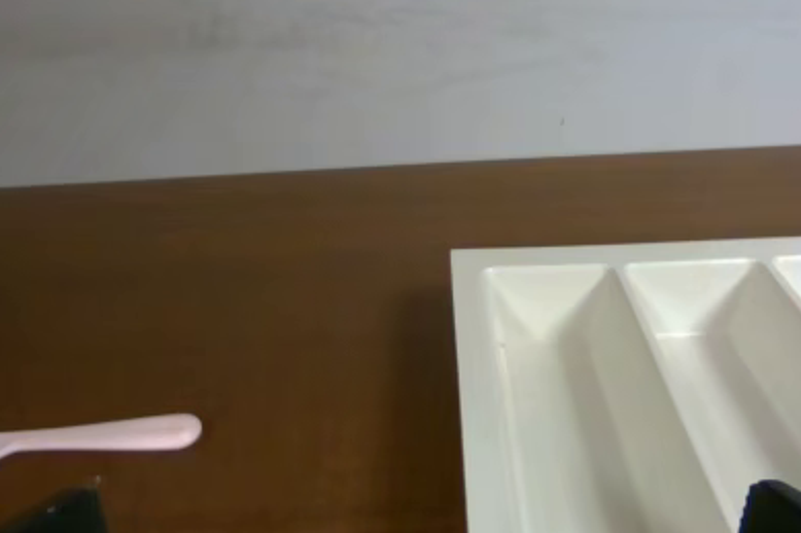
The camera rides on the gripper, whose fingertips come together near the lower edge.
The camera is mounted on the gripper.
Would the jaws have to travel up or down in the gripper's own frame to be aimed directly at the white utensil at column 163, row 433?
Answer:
Down.
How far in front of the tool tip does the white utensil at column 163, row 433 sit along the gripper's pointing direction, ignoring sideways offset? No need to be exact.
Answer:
20 cm.
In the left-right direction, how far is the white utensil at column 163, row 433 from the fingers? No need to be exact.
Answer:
Left by 14 cm.
